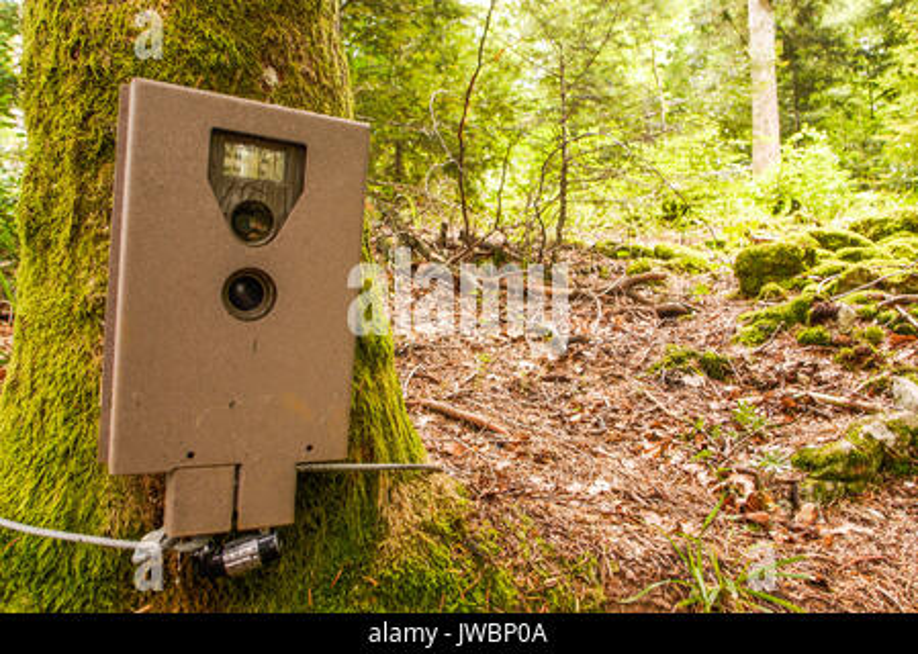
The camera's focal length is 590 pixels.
Euclidean the camera lens at column 248, row 295–the trail camera at column 227, row 301	1.4 cm.
Euclidean the spot at column 344, row 520–the spot at column 213, row 458	15.2 cm.
Euclidean the spot at column 283, row 7–the spot at column 322, row 528	44.0 cm.
the trail camera or the spot at column 283, row 7 in front	The trail camera.
depth to the camera lens at column 248, row 295	38.9 cm.
distance from camera to the spot at column 322, row 528	48.4 cm.
nearest pick (the spot at column 213, row 458, the spot at column 344, row 520)	The spot at column 213, row 458.
